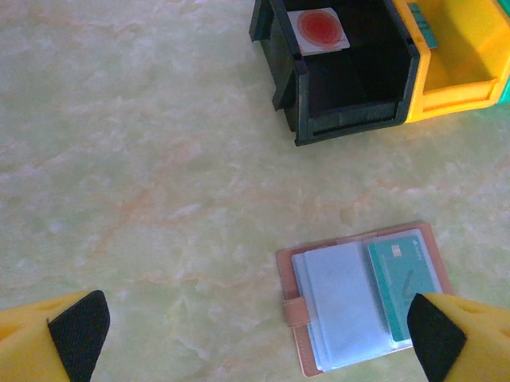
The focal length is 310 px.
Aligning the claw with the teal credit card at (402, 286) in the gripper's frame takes 13.0 centimetres right and 14.1 centimetres down.
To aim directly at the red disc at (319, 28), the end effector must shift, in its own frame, up.
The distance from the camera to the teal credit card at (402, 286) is 28.2 centimetres.
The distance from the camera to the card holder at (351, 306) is 26.7 centimetres.
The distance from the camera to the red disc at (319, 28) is 35.6 centimetres.
